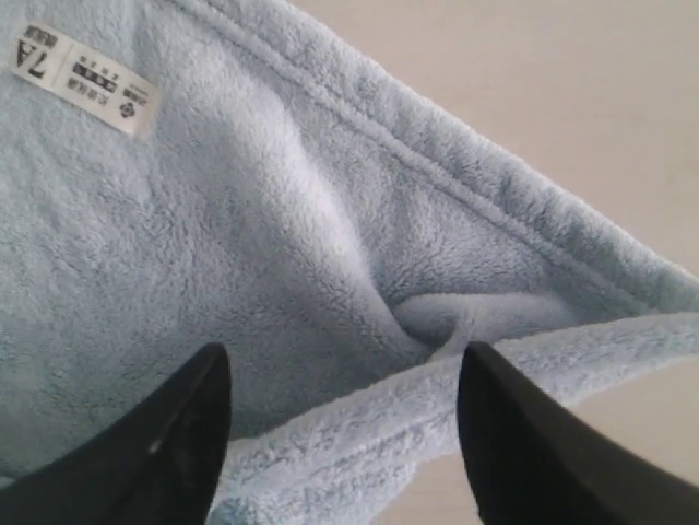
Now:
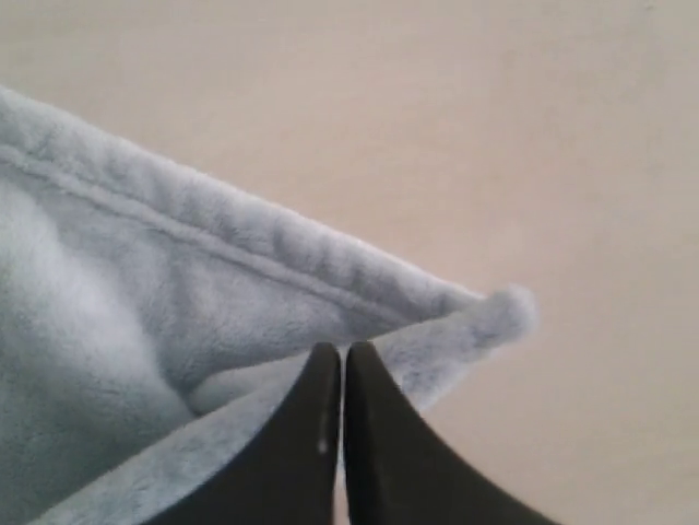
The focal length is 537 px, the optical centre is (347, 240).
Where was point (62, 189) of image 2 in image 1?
[312, 98]
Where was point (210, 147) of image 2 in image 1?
[446, 80]
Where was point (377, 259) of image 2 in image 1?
[598, 222]
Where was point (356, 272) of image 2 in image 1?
[574, 231]
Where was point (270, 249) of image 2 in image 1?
[494, 192]
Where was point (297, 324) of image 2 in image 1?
[503, 267]
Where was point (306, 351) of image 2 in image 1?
[507, 294]
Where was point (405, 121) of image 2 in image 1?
[646, 88]
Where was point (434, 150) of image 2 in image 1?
[668, 123]
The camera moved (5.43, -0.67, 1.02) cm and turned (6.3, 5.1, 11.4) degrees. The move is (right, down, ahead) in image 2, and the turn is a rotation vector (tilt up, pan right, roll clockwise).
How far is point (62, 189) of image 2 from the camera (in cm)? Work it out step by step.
Same point in image 1: (312, 98)
Lens distortion: small
With the camera's turn undone = (312, 98) rotated by (-6.3, -5.1, -11.4) degrees = (244, 172)
Shift in x = 244 − 62 = 182 px
Pixels from centre = 244 − 347 = -103 px
Depth = (focal length × move right − pixels from centre × move ahead) / shift = (537 × 5.43 − (-103) × 1.02) / 182 = (2915.91 − (-105.06)) / 182 = 3020.97 / 182 = 16.6 cm
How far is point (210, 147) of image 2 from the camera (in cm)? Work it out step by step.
Same point in image 1: (446, 80)
Lens distortion: small
With the camera's turn undone = (446, 80) rotated by (-6.3, -5.1, -11.4) degrees = (369, 132)
Shift in x = 369 − 210 = 159 px
Pixels from centre = 369 − 347 = 22 px
Depth = (focal length × move right − pixels from centre × move ahead) / shift = (537 × 5.43 − 22 × 1.02) / 159 = (2915.91 − 22.44) / 159 = 2893.47 / 159 = 18.2 cm
